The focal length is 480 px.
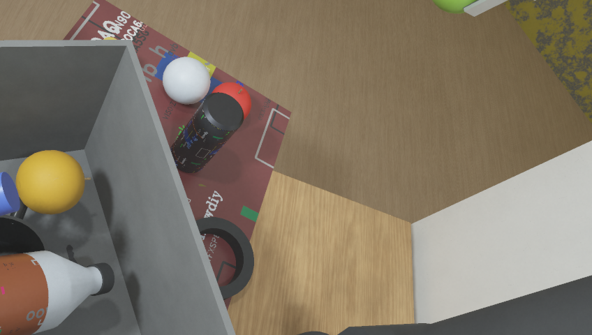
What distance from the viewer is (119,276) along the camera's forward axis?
56.5 centimetres

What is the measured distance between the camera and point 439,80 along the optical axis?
2308 millimetres

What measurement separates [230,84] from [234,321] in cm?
33.0

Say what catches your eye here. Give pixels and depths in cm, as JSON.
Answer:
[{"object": "bottle", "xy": [45, 289], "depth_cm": 38.6}, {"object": "ball", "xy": [186, 80], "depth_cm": 66.1}, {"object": "can", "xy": [206, 132], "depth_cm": 57.9}]

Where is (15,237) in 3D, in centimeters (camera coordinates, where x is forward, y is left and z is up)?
(49.9, 28.9, -7.2)

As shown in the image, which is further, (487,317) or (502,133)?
(502,133)

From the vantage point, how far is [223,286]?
23.72 inches

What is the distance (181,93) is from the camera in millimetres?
668

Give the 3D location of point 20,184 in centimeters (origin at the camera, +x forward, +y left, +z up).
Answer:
(45.7, 26.0, -1.6)

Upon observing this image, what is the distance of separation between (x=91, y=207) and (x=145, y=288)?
136 mm

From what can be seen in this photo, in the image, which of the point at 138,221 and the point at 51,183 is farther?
the point at 138,221

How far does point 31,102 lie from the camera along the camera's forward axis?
1.529ft

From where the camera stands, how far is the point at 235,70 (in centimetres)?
166.1

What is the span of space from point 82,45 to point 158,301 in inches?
10.07

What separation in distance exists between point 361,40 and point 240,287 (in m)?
1.698

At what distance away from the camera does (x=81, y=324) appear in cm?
52.3

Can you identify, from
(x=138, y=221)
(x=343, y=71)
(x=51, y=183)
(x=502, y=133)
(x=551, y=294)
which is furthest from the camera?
(x=502, y=133)

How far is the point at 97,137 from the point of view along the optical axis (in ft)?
1.821
